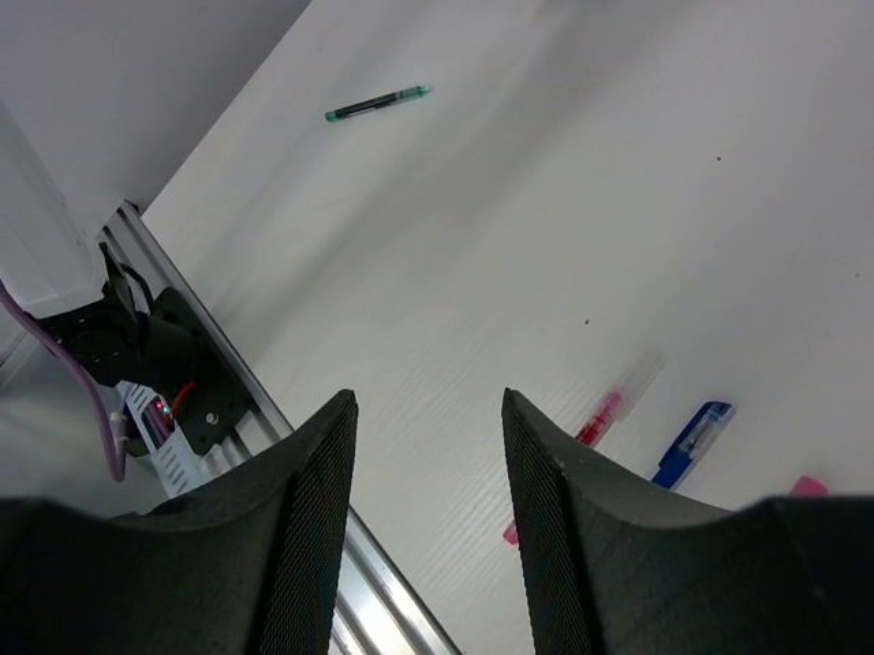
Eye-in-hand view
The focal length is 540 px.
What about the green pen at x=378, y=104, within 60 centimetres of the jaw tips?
Yes.
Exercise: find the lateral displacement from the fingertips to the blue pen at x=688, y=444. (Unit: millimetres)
Right 143 millimetres.
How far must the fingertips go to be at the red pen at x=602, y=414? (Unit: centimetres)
20.4 centimetres.
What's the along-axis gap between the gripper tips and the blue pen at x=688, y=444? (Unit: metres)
0.060 metres.
